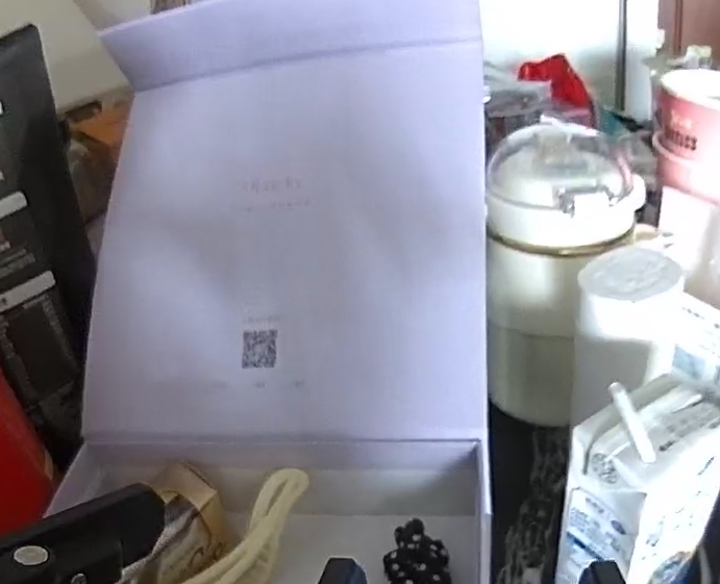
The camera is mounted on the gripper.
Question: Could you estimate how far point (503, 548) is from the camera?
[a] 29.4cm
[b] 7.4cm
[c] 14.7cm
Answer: [a]

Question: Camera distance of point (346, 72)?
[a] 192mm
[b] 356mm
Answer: [b]

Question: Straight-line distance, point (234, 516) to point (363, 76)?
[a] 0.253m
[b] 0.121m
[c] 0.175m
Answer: [a]

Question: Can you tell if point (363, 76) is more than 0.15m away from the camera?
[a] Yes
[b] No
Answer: [a]

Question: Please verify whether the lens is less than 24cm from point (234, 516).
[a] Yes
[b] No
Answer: [b]

